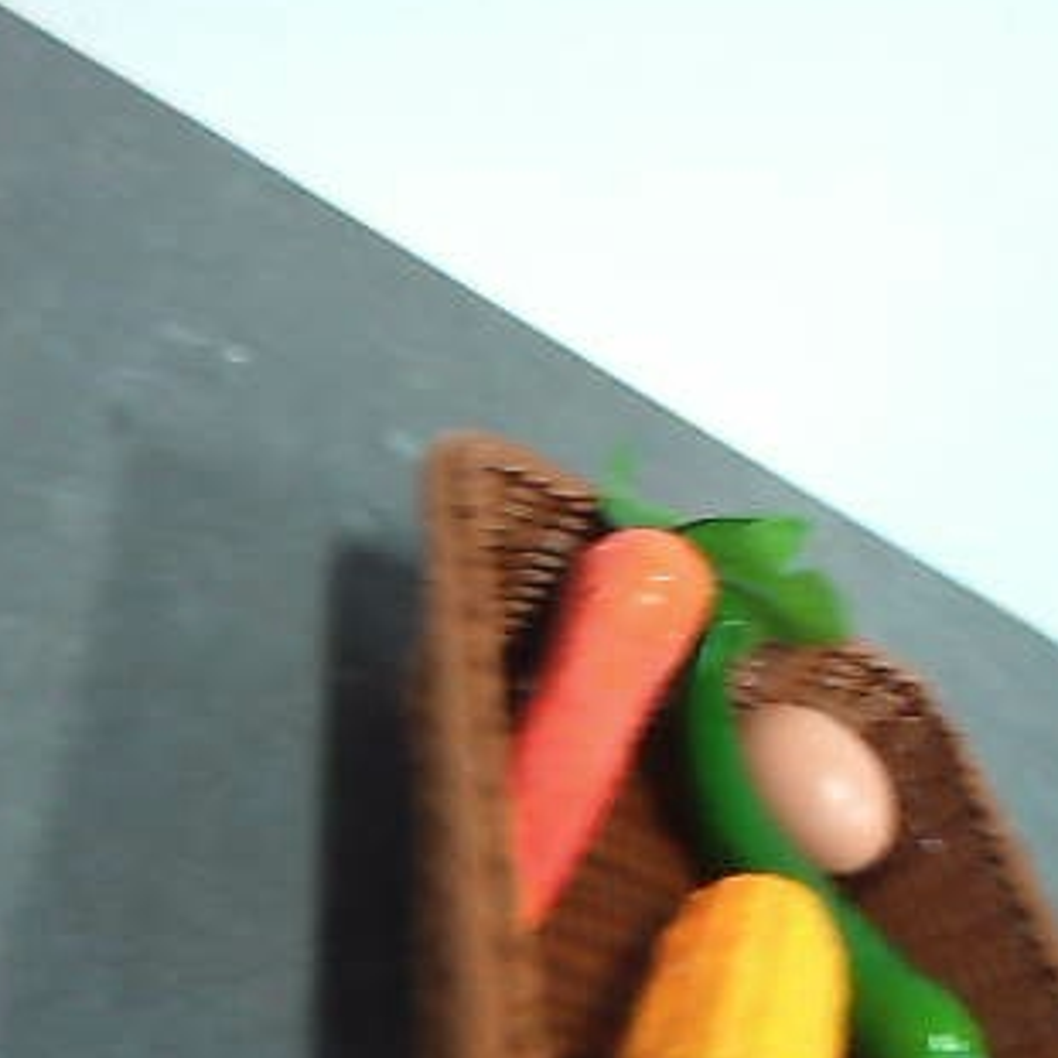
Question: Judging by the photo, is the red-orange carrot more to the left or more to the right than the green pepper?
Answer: left

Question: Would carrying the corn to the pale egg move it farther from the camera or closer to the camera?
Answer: farther

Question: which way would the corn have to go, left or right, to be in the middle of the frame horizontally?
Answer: left

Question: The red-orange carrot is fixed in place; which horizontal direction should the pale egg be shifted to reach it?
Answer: left

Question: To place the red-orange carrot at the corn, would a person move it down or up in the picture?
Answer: down

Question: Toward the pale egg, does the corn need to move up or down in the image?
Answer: up

